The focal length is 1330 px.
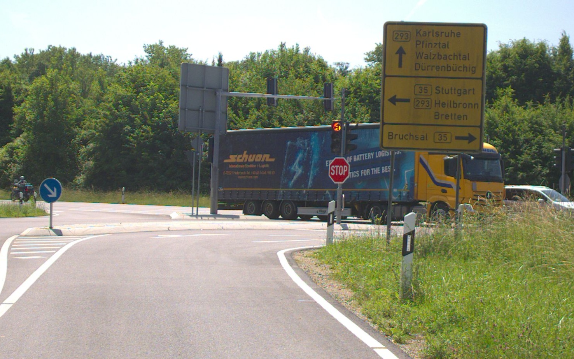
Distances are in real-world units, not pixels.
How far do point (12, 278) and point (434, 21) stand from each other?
1168 cm

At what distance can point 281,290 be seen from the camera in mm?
16436

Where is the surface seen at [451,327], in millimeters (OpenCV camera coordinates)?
(1537, 1373, 12492)

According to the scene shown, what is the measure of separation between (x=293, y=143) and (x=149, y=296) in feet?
144

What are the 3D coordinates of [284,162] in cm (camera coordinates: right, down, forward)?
(-11, -76, 5961)

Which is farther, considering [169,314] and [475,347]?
[169,314]

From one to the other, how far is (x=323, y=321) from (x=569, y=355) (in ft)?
12.0

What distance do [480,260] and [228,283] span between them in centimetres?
513

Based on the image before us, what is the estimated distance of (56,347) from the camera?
10.7 m

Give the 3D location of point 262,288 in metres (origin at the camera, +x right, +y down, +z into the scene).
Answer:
(-0.31, 1.35, 16.68)

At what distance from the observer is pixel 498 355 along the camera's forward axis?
10574mm

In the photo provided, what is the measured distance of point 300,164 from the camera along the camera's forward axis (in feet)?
192

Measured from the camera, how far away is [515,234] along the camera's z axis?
851 inches

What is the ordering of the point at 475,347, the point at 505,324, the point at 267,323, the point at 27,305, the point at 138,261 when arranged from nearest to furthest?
the point at 475,347
the point at 505,324
the point at 267,323
the point at 27,305
the point at 138,261

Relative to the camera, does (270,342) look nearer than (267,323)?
Yes

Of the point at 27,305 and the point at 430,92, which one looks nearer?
the point at 27,305

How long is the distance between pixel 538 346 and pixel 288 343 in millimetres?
2255

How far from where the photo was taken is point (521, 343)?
10.7 metres

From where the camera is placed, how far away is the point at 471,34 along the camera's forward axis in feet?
84.8

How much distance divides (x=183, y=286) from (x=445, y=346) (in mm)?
6376

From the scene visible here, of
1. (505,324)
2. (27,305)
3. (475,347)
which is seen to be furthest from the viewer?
(27,305)

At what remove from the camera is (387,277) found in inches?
674

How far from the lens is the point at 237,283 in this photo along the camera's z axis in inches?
687
